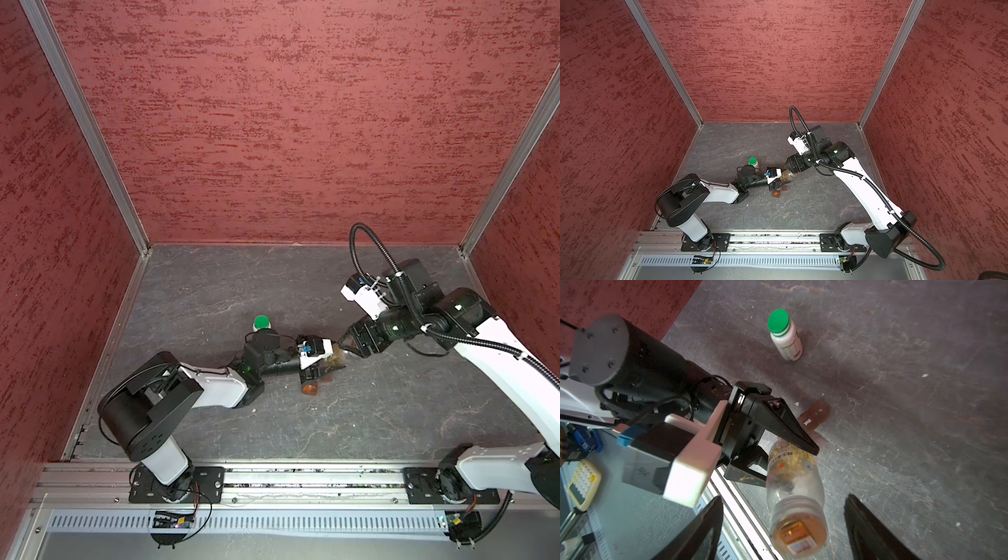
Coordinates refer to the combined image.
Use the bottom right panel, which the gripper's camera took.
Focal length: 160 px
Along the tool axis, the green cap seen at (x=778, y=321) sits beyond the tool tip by 10.0 inches.
